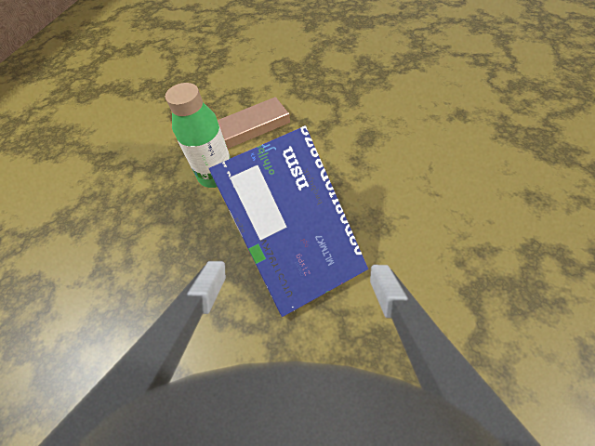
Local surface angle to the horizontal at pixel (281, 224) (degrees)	39
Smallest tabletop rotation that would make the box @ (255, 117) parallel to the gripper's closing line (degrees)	29
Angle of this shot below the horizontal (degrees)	57
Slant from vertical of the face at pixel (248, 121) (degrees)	90
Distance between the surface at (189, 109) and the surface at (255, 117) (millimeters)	128
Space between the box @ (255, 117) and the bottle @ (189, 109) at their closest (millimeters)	15
